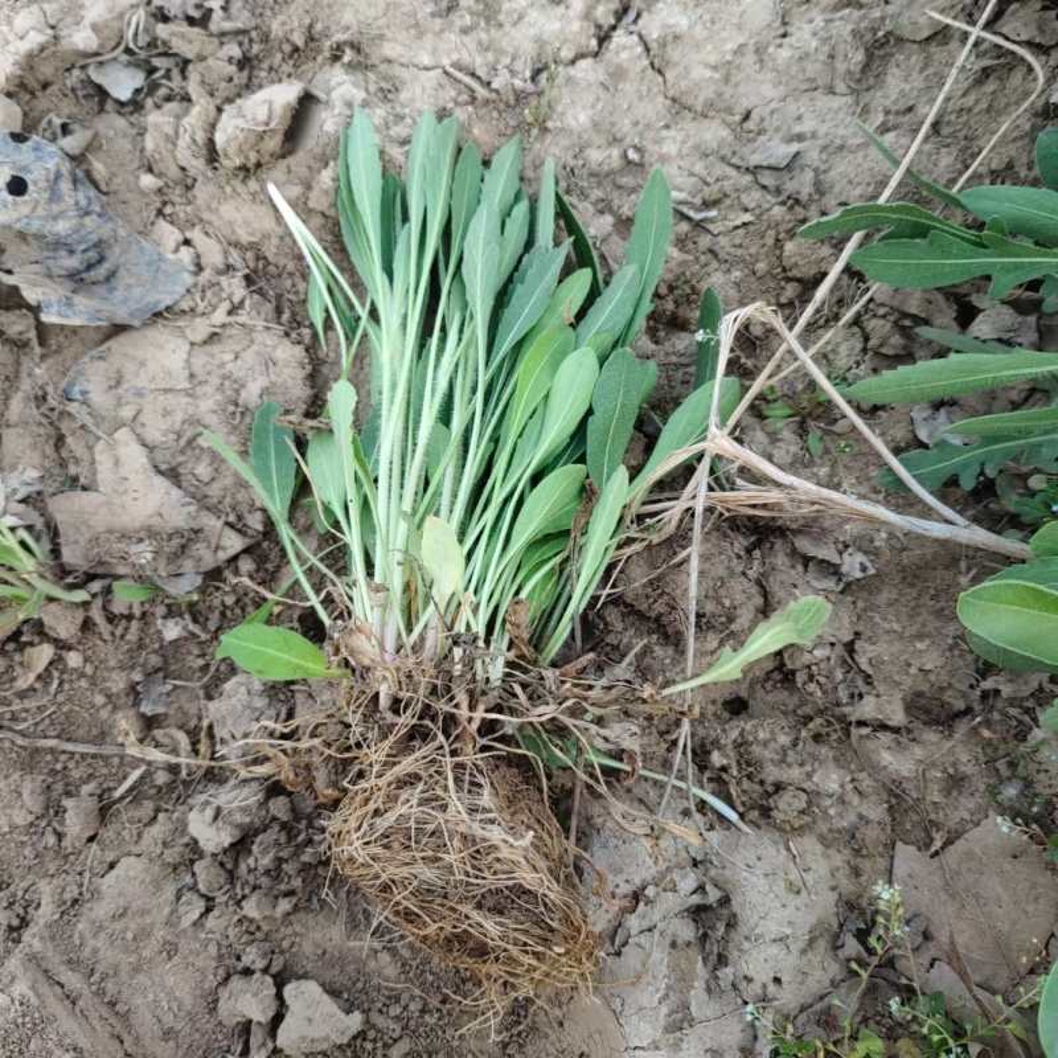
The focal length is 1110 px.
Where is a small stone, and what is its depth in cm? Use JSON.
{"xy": [257, 126], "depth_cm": 35.4}
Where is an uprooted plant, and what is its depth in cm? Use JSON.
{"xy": [471, 542], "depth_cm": 33.0}
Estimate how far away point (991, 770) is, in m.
0.324
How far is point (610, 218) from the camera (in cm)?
36.0
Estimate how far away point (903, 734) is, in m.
0.331
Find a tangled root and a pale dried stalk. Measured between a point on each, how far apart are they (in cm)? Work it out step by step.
Tangled root: at (450, 837), depth ≈ 31.3 cm
Pale dried stalk: at (839, 503), depth ≈ 31.3 cm
Gap in the image plane ≈ 14.5 cm
Depth gap = 31.3 - 31.3 = 0.0 cm
Distance = √(gap in the image plane² + depth gap²) = √(14.5² + 0.0²) = 14.5 cm
